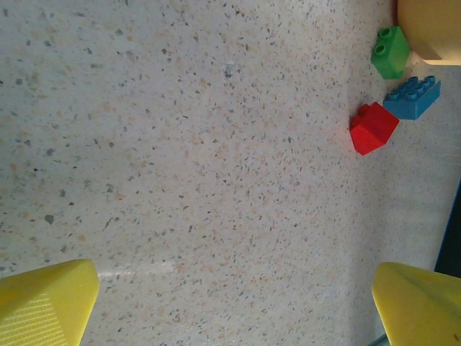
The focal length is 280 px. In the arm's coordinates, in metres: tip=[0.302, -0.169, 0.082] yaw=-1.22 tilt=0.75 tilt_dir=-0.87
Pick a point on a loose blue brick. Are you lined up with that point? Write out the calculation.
Loose blue brick: pixel (412, 98)
Going straight down, the gripper lands at: (144, 214)
Gap right in the picture ≈ 0.259 m
Gap up in the picture ≈ 0.062 m
Picture right, in the arm's axes = (cos(yaw), sin(yaw)) = (cos(-1.22), sin(-1.22)) = (0.344, -0.939)
Picture up, in the arm's axes = (-sin(yaw), cos(yaw)) = (0.939, 0.344)
Move = gap right × picture right + gap up × picture up = 0.259 × (0.344, -0.939) + 0.062 × (0.939, 0.344) = (0.147, -0.222) m
New position = tip + move = (0.302, -0.169) + (0.147, -0.222) = (0.449, -0.391) m
Distance to move = √(0.147² + (-0.222)²) = 0.266 m
Lined up (within 0.02 m)? 0.266 ≥ 0.02, so no
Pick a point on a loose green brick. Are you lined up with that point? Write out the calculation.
Loose green brick: pixel (390, 52)
Going straight down, the gripper lands at: (144, 214)
Gap right in the picture ≈ 0.225 m
Gap up in the picture ≈ 0.100 m
Picture right, in the arm's axes = (cos(yaw), sin(yaw)) = (cos(-1.22), sin(-1.22)) = (0.344, -0.939)
Picture up, in the arm's axes = (-sin(yaw), cos(yaw)) = (0.939, 0.344)
Move = gap right × picture right + gap up × picture up = 0.225 × (0.344, -0.939) + 0.100 × (0.939, 0.344) = (0.171, -0.177) m
New position = tip + move = (0.302, -0.169) + (0.171, -0.177) = (0.473, -0.346) m
Distance to move = √(0.171² + (-0.177)²) = 0.246 m
Lined up (within 0.02 m)? 0.246 ≥ 0.02, so no
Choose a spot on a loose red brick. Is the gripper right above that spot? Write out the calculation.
Loose red brick: pixel (374, 129)
Going straight down, the gripper lands at: (144, 214)
Gap right in the picture ≈ 0.201 m
Gap up in the picture ≈ 0.034 m
Picture right, in the arm's axes = (cos(yaw), sin(yaw)) = (cos(-1.22), sin(-1.22)) = (0.344, -0.939)
Picture up, in the arm's axes = (-sin(yaw), cos(yaw)) = (0.939, 0.344)
Move = gap right × picture right + gap up × picture up = 0.201 × (0.344, -0.939) + 0.034 × (0.939, 0.344) = (0.101, -0.177) m
New position = tip + move = (0.302, -0.169) + (0.101, -0.177) = (0.403, -0.346) m
Distance to move = √(0.101² + (-0.177)²) = 0.204 m
Lined up (within 0.02 m)? 0.204 ≥ 0.02, so no
